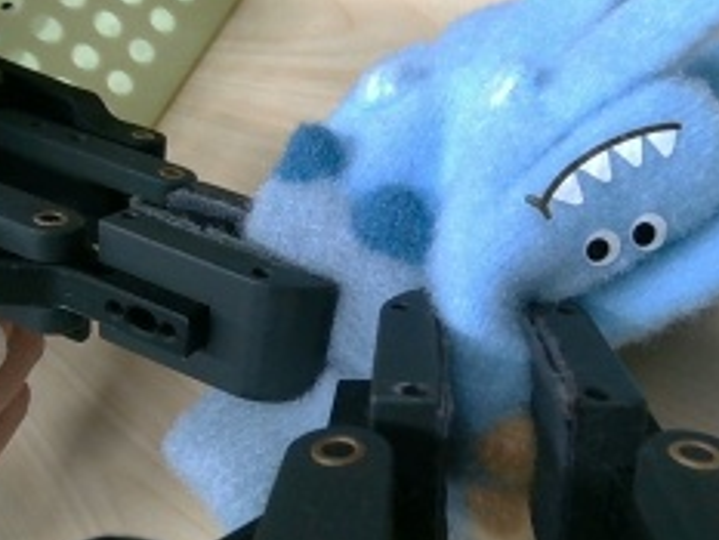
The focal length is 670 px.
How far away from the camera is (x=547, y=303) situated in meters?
0.09

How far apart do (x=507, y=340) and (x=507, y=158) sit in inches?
0.97

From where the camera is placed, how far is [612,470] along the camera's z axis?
0.222 feet

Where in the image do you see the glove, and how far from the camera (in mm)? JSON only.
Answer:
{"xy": [560, 186], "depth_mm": 83}

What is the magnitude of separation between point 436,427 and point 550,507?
0.058 feet

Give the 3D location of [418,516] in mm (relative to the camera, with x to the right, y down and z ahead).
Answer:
(6, 27, 71)

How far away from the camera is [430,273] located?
9.5cm

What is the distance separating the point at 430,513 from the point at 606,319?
3.8 cm

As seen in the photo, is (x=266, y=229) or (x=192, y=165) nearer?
(x=266, y=229)

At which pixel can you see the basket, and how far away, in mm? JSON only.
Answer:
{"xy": [140, 1], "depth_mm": 265}

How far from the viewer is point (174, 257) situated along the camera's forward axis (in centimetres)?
11.3

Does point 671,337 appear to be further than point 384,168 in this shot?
Yes

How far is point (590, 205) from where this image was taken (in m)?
0.08

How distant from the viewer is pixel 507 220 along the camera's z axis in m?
0.09

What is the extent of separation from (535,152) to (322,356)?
0.136ft

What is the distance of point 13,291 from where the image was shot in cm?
11.4

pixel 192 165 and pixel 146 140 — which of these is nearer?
pixel 146 140

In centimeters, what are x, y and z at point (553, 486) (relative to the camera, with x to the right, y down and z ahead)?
(2.2, 2.4, 7.3)

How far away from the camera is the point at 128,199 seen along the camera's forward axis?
15.4cm
